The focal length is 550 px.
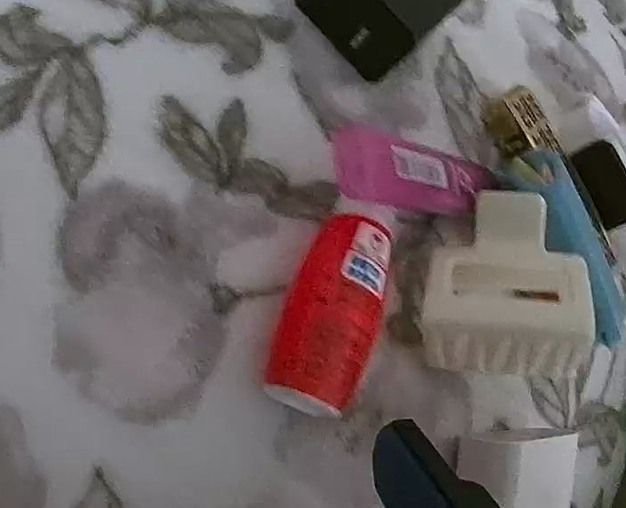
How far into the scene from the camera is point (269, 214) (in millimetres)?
157

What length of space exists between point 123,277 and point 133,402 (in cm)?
3.3

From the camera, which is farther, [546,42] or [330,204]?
[546,42]

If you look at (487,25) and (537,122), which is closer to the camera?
(537,122)

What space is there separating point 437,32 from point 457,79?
0.021 meters

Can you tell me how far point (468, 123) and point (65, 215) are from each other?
0.147 metres

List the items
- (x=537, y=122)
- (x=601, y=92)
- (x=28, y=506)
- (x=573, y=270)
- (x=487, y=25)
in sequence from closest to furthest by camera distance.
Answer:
(x=28, y=506)
(x=573, y=270)
(x=537, y=122)
(x=487, y=25)
(x=601, y=92)

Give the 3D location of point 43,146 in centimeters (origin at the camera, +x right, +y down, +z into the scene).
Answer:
(-7.2, -3.0, 13.3)

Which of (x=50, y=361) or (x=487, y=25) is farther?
(x=487, y=25)

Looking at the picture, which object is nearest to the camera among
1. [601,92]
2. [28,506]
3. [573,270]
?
[28,506]

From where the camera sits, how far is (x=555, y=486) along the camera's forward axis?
0.499 ft

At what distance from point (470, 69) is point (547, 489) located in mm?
155

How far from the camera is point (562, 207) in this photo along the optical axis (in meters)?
0.161

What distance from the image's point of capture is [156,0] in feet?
0.517

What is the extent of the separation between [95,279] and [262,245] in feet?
0.157

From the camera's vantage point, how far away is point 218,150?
155 millimetres

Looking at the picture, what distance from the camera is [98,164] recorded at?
0.139 meters

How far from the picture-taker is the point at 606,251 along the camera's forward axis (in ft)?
0.654

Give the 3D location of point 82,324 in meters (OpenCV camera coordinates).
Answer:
(-0.058, 0.018, 0.129)

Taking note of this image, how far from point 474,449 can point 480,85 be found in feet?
0.444

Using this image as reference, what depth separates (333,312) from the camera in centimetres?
13.8

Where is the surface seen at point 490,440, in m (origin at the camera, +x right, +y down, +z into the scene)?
(0.060, 0.057, 0.161)

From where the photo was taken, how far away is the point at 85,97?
141 millimetres
